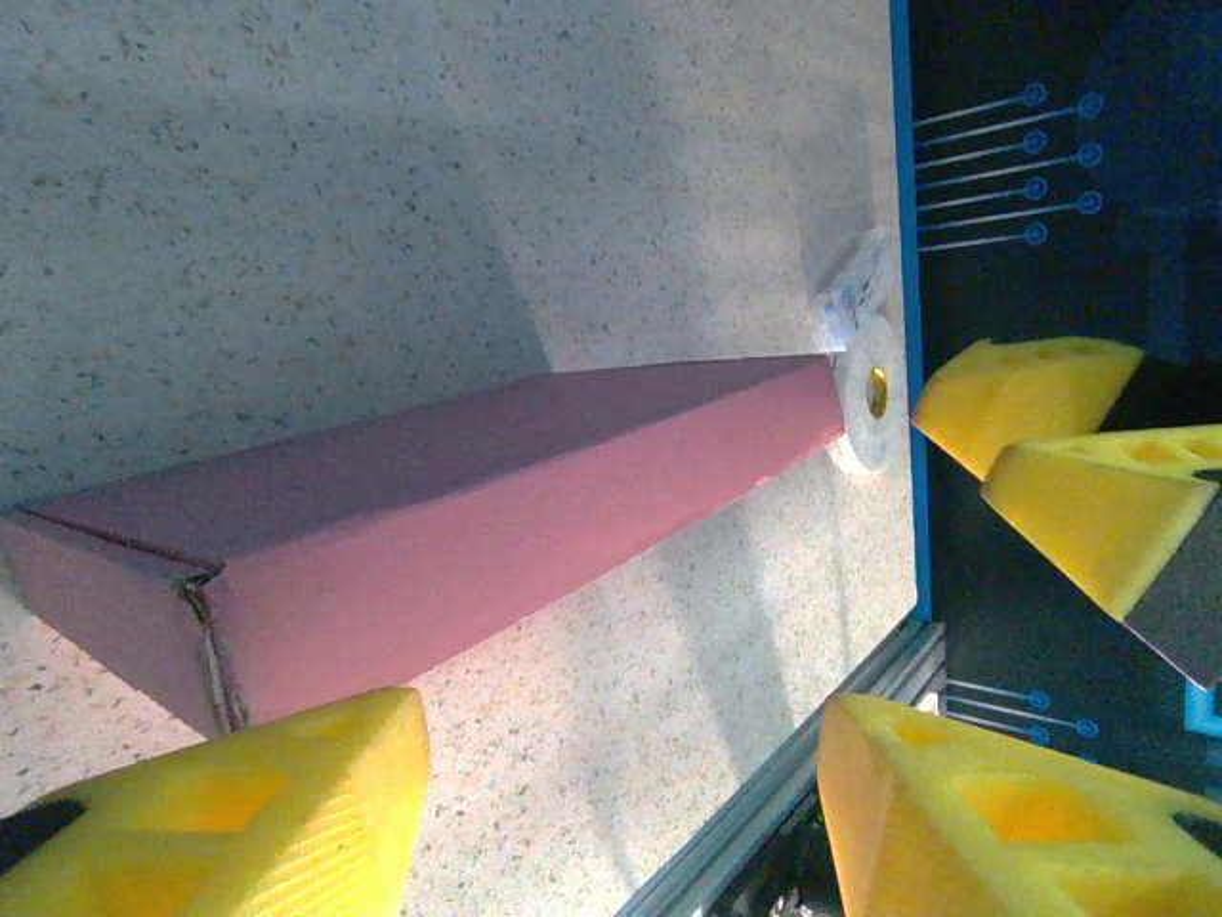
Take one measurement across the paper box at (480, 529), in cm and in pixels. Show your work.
Actual span ≈ 20.2 cm
Edge pixels: (66, 634), (827, 443)
Apparent span = √((827 - 66)² + (634 - 443)²) = 785 px
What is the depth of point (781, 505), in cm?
48.8
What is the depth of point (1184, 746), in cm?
62.9
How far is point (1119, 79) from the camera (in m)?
0.568
